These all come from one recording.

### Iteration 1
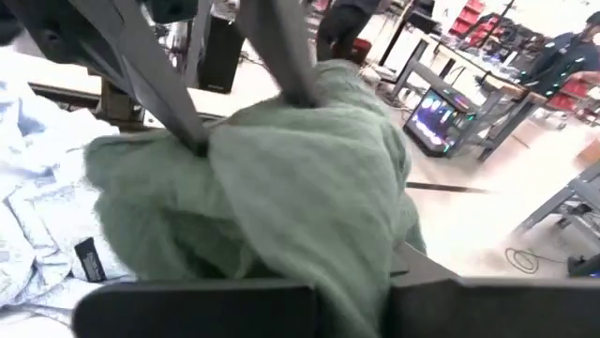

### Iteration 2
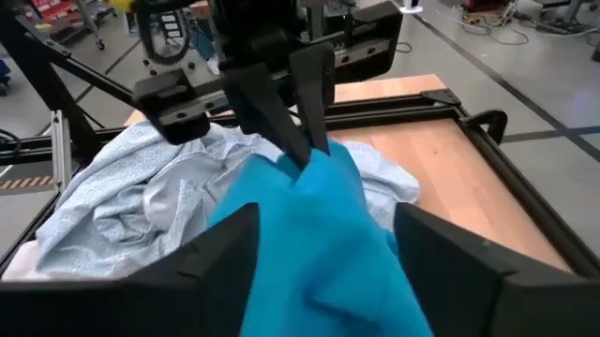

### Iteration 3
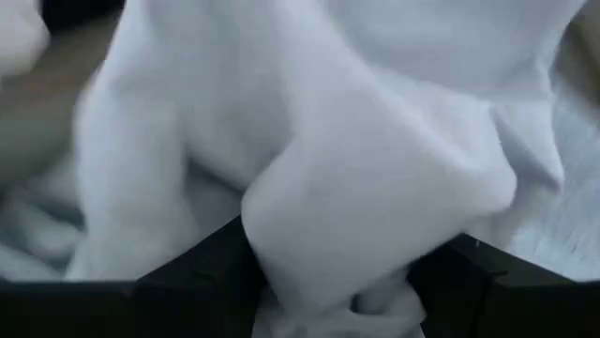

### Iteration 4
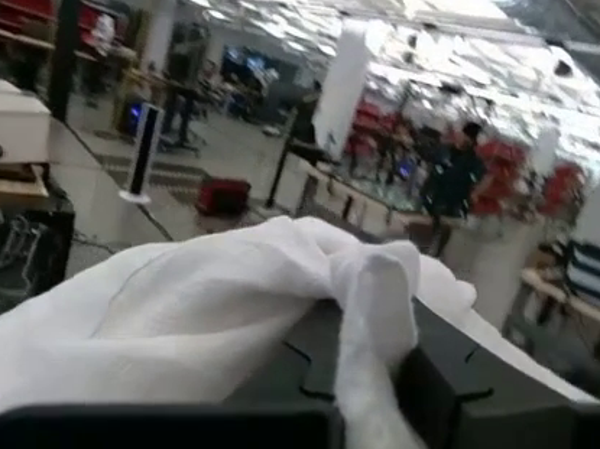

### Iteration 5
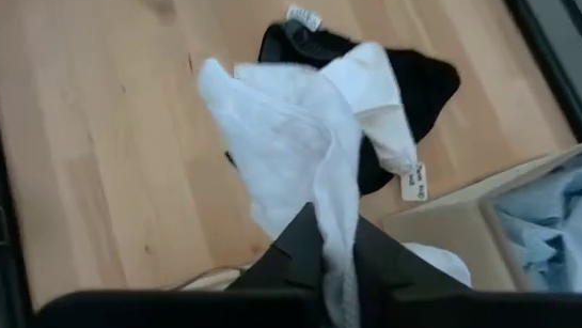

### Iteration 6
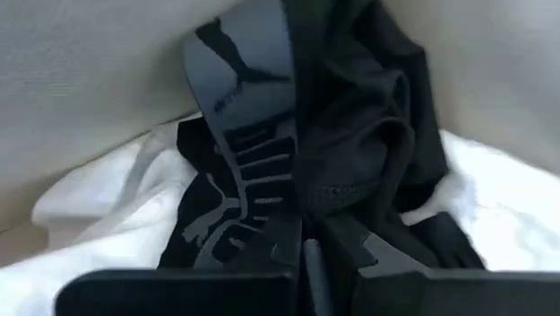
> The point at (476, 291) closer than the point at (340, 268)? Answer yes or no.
yes
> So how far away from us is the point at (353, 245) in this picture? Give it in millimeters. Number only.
66
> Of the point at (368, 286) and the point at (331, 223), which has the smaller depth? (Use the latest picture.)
point at (368, 286)
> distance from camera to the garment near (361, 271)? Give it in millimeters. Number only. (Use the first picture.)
59
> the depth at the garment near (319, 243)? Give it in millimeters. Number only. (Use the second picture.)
142
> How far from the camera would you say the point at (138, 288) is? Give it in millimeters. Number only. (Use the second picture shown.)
39
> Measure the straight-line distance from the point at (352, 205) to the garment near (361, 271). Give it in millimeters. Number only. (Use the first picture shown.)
13
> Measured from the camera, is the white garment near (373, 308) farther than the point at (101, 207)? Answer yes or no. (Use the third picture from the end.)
no
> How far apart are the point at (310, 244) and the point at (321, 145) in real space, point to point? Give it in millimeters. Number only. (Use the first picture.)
24
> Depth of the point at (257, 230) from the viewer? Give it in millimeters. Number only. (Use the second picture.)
101
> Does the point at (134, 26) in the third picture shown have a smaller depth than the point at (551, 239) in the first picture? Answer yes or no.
yes
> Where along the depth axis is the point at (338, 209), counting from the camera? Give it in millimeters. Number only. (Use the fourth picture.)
4400
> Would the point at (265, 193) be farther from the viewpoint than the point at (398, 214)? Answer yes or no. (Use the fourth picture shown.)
yes
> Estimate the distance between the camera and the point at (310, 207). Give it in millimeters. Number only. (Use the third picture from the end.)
4497
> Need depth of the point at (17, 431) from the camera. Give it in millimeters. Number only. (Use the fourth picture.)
35
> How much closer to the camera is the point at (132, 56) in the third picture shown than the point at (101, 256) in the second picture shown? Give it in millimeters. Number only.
195
